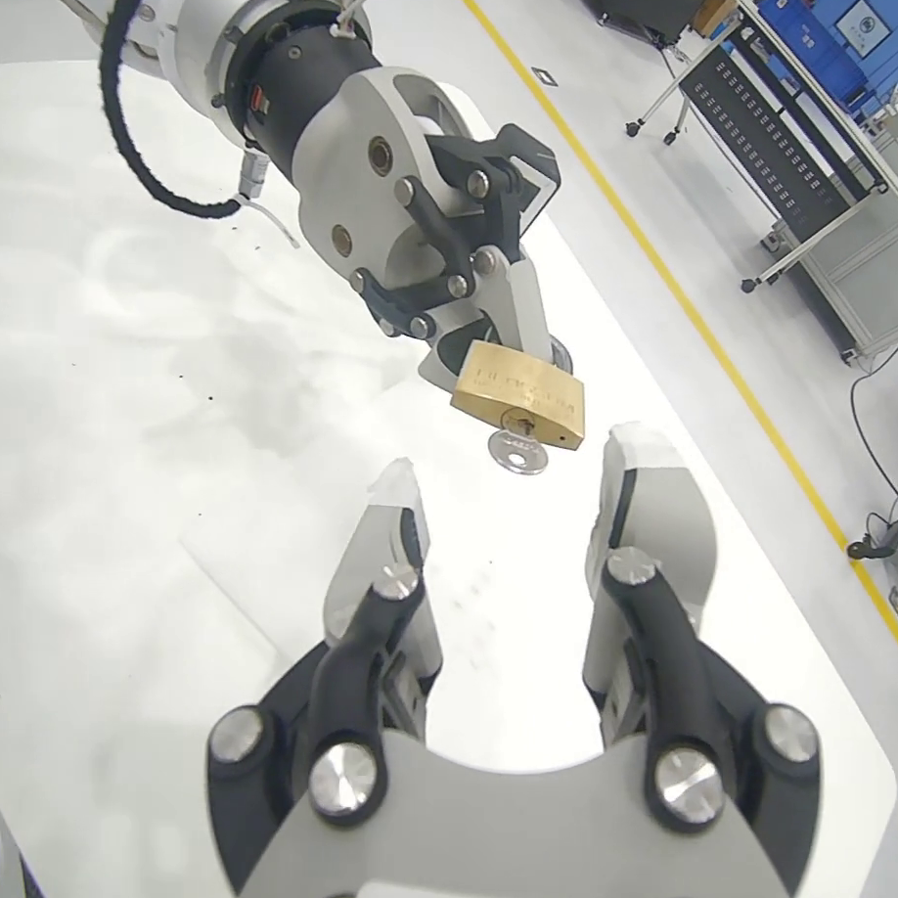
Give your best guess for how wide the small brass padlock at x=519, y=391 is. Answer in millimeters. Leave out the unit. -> 28
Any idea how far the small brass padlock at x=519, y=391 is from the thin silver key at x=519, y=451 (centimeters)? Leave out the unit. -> 2.3
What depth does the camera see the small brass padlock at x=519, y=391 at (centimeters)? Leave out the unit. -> 15.7
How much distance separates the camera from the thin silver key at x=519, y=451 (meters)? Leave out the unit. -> 0.169
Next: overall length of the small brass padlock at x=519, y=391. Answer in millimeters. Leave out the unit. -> 45
